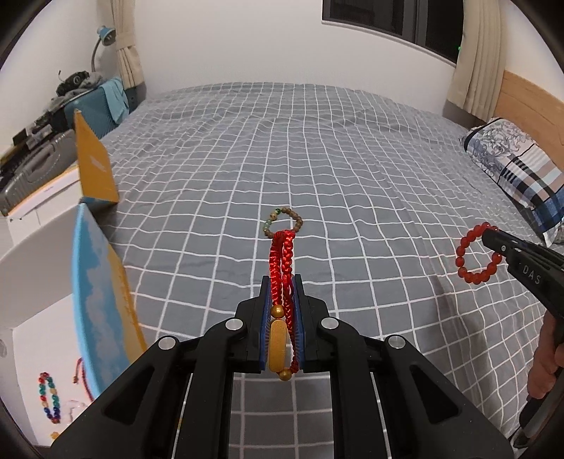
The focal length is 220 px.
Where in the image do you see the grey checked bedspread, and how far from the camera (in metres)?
(353, 176), 0.442 metres

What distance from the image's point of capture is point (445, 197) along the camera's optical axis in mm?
421

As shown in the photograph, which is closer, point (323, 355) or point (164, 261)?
point (323, 355)

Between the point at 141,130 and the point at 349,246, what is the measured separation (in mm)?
847

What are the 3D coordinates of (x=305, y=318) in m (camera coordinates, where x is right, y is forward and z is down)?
(0.009, 0.077, 0.033)

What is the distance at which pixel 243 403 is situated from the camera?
0.158 m

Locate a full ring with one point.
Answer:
[478,252]

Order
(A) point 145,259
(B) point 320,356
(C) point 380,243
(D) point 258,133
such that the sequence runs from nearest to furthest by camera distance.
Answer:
(B) point 320,356, (A) point 145,259, (C) point 380,243, (D) point 258,133

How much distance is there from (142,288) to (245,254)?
146mm

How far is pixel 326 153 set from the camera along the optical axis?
1.716 feet

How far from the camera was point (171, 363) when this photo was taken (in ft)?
0.170

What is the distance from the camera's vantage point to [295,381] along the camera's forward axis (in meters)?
0.177

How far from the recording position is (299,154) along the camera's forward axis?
19.94 inches

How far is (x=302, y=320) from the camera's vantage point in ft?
0.251

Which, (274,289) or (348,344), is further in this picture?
(274,289)

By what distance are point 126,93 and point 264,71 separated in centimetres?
75.2

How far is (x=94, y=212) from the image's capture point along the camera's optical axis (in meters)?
0.320

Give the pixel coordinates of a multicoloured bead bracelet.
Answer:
(49, 397)

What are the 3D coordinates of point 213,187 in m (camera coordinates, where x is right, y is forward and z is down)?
(-0.127, 0.387, -0.084)

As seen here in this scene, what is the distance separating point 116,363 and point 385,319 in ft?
0.901
